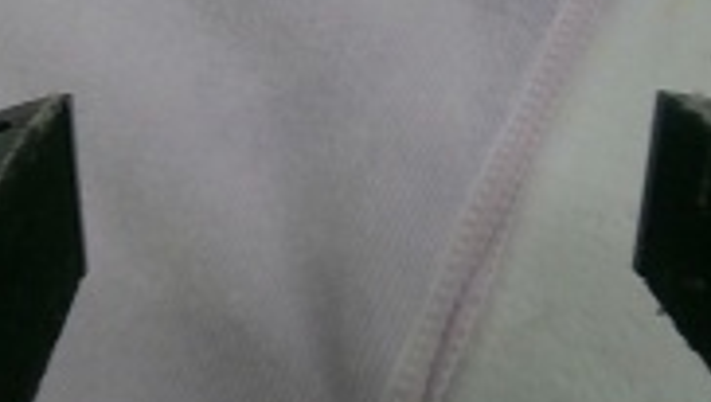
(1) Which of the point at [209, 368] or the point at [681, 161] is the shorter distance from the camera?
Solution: the point at [681, 161]
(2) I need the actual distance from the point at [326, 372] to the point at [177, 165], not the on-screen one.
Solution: 0.047 m
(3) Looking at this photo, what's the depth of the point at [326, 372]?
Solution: 0.138 m
